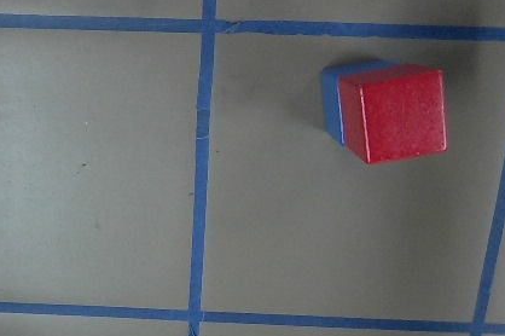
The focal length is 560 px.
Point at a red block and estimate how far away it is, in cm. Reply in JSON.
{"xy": [392, 104], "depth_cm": 33.1}
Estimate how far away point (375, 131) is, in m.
0.34
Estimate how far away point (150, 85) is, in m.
0.43
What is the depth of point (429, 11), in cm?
40.8
